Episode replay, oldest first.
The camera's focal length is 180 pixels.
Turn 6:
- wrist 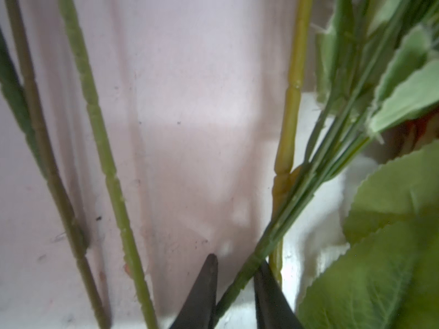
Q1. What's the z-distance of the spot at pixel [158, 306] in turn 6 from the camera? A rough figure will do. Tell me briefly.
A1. It's roughly 99 millimeters from the lens.

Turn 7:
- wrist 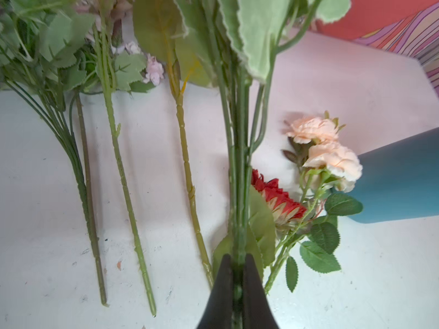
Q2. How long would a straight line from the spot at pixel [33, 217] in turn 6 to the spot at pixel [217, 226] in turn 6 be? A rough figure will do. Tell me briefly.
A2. It comes to 86 millimeters.

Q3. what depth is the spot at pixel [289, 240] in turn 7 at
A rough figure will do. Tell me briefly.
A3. Somewhere near 219 millimeters.

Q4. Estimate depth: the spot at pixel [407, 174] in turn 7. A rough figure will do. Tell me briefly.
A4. It's roughly 194 millimeters from the lens.

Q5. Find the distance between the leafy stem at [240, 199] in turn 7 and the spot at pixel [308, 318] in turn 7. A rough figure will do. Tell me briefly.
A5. Best guess: 243 millimeters.

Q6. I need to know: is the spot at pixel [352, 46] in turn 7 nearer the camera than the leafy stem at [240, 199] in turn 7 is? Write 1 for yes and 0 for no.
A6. 0

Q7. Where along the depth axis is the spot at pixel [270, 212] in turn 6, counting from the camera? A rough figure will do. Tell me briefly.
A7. I'd estimate 100 millimeters.

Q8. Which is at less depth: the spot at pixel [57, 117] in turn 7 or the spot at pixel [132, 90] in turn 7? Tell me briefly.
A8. The spot at pixel [57, 117] in turn 7, I think.

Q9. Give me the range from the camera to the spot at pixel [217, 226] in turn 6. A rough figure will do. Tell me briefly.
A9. I'd say 99 millimeters.

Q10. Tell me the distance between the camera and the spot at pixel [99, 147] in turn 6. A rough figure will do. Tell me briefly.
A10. Roughly 94 millimeters.

